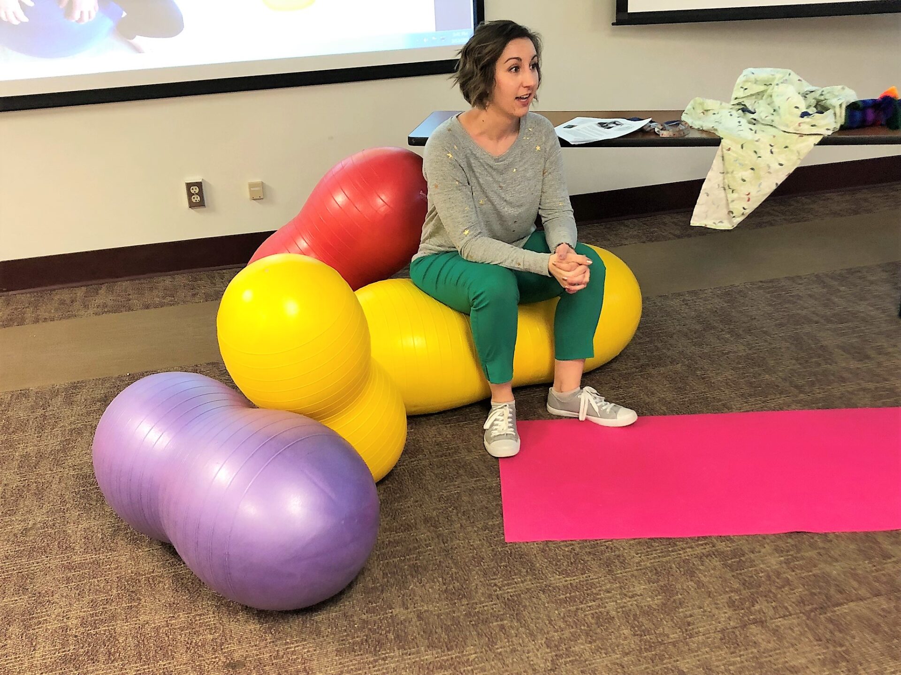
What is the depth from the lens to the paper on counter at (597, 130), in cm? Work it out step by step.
Edge pixels: (557, 135), (650, 118)
Real span parallel to the image plane: about 30.1 cm
Span in the image = sqrt((650 - 557)^2 + (135 - 118)^2) = 95 px
Focal length: about 760 px
Depth = focal length * real span / span in the image = 760 * 30.1 / 95 = 240.8 cm
